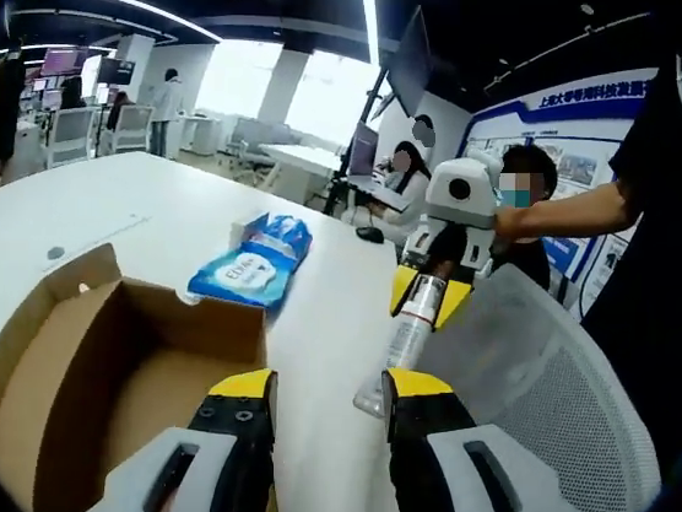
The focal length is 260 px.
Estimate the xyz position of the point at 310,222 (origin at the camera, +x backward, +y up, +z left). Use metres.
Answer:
(-0.742, 0.096, 0.087)

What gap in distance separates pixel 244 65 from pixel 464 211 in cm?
569.2

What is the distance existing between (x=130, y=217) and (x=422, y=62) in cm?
122.7

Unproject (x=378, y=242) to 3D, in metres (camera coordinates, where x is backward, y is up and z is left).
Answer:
(-0.799, 0.042, -0.116)

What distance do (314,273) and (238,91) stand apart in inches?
209.08

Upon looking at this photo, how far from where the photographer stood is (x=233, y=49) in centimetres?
376.9

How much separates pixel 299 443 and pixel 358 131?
1.01 meters

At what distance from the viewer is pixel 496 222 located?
0.24 meters

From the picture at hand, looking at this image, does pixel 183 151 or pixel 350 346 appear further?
pixel 183 151

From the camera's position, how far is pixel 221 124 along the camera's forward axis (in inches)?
153.52

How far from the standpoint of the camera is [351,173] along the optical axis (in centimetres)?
97.9

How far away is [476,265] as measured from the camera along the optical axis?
21.6 centimetres

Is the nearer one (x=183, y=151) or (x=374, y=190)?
(x=374, y=190)

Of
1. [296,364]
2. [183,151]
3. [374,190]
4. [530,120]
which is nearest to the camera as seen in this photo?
[296,364]

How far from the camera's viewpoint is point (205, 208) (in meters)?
0.58

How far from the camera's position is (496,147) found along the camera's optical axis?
271.2 centimetres

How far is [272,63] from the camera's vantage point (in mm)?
3908
